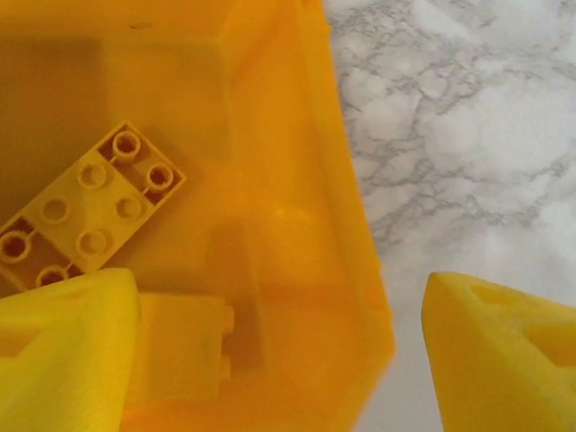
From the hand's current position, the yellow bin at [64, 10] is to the left.
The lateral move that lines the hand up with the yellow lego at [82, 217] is 7 centimeters left.
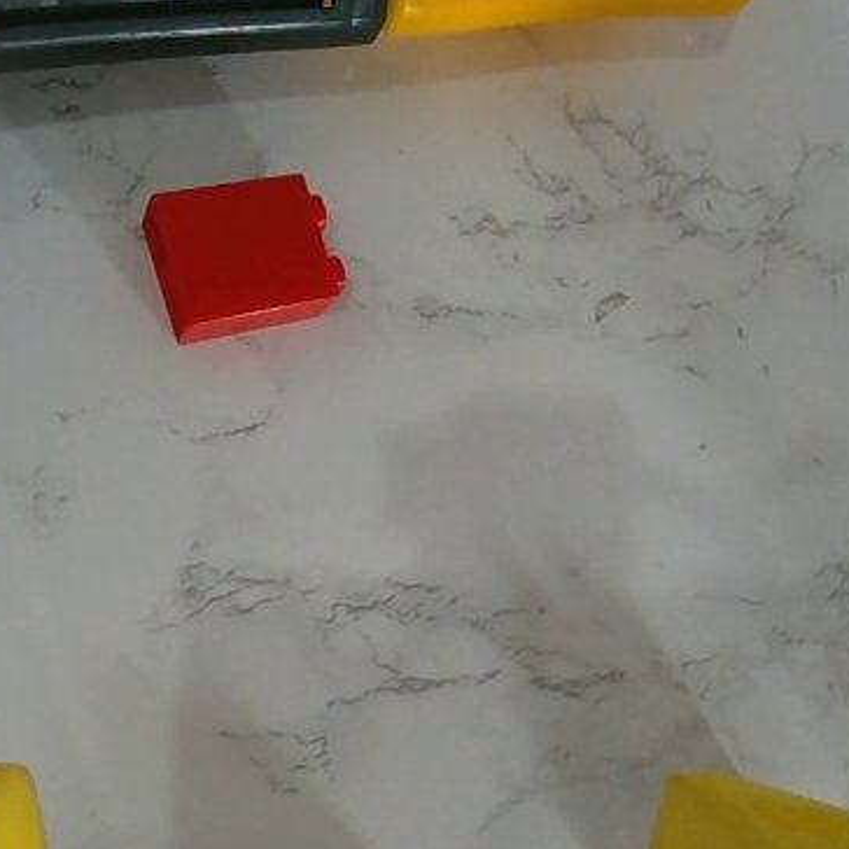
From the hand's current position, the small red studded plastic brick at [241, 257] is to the left.
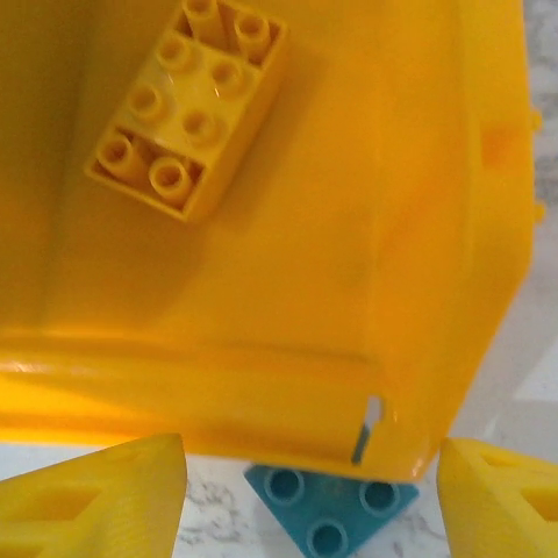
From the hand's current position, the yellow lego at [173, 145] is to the left.
